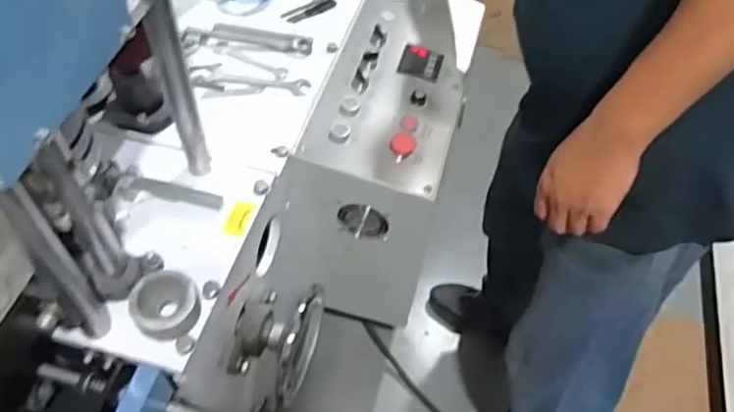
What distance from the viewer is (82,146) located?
26.55 inches

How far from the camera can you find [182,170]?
88.4cm

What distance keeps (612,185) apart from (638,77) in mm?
106

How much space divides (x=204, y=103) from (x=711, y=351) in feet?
4.253

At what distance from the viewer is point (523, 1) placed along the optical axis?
2.434 ft

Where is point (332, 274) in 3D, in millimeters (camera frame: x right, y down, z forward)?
(-84, 164, 1470)

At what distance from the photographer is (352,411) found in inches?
55.44

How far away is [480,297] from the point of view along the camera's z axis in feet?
4.659

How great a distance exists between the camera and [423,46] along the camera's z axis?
3.572 ft

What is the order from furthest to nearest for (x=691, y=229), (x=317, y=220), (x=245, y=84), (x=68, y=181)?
(x=317, y=220), (x=245, y=84), (x=691, y=229), (x=68, y=181)

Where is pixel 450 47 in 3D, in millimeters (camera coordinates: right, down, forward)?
(158, -299, 1154)

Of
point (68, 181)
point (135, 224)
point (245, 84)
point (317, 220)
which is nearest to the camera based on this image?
point (68, 181)

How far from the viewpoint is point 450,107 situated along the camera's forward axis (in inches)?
40.85

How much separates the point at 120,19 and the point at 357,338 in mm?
1064

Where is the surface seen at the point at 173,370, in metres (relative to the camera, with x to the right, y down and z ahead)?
(-0.224, 0.190, 0.709)

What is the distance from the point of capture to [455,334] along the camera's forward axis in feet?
4.936

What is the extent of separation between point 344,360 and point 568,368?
26.32 inches

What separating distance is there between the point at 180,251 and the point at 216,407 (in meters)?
0.240

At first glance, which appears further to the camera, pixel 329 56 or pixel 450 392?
pixel 450 392

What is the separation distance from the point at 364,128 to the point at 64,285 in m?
0.504

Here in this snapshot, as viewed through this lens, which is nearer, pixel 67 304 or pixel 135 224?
pixel 67 304

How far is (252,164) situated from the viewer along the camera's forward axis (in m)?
0.890

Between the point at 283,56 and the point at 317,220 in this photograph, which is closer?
the point at 283,56
